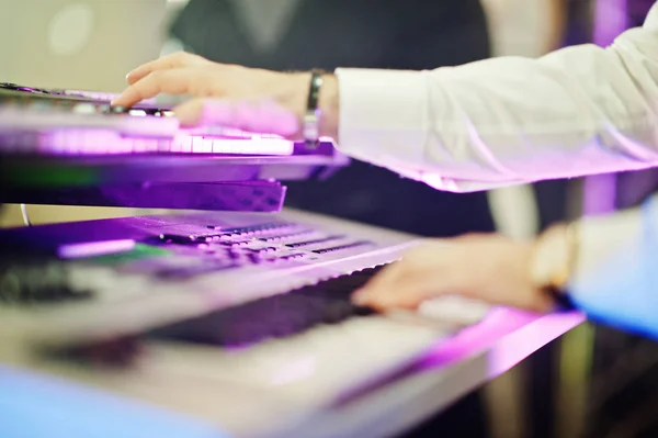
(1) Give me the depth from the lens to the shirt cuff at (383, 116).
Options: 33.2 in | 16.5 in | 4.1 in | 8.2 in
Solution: 33.2 in
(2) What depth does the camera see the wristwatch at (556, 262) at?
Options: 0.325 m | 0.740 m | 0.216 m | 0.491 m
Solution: 0.740 m
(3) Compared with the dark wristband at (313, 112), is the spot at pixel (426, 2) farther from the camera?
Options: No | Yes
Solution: Yes
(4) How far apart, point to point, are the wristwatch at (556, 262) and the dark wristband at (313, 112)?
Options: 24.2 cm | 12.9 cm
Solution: 24.2 cm
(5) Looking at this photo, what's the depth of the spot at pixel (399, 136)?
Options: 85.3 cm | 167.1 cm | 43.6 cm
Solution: 85.3 cm
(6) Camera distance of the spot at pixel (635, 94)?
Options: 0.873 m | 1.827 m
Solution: 0.873 m
